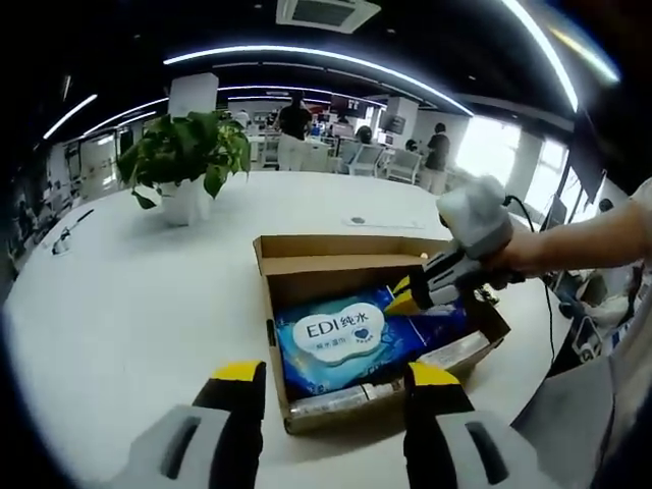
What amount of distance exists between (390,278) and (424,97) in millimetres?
5983

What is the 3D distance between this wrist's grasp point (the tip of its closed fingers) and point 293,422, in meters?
0.071

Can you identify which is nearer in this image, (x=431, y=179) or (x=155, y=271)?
(x=155, y=271)

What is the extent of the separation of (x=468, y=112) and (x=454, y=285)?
5.810m

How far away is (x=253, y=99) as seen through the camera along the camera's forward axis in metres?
4.399

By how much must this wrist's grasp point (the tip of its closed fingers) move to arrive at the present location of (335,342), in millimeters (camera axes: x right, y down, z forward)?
(2, 35, 103)

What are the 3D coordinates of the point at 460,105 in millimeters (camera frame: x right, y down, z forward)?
(2909, -3725, 3311)

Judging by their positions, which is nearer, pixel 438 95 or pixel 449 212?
pixel 449 212

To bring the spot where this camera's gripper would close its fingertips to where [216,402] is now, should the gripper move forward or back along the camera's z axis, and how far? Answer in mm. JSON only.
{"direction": "back", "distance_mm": 64}

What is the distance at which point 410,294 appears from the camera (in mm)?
239

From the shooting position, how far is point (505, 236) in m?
0.167

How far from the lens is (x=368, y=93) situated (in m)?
4.751

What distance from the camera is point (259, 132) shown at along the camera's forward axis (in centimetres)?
424.6

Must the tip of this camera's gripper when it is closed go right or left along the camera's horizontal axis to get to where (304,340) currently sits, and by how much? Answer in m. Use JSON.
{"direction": "left", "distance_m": 0.033}

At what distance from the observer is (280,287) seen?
0.239m

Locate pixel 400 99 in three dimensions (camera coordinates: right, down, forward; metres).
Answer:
(1.740, -4.463, 4.303)

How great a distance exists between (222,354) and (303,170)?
2.937m

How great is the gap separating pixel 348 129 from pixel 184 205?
311.4 centimetres

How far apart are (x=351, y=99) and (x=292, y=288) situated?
3353 millimetres

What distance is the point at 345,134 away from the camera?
9.172 ft

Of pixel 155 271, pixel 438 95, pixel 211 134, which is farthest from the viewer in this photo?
pixel 438 95

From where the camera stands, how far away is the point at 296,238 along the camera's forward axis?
380mm

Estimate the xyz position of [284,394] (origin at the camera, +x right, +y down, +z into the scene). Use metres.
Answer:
(-0.036, 0.092, 0.129)

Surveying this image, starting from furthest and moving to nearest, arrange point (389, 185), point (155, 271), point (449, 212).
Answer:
point (389, 185) → point (155, 271) → point (449, 212)

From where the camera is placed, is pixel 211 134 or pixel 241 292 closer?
pixel 241 292

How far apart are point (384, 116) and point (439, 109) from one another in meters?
3.144

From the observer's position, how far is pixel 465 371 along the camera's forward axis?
0.812ft
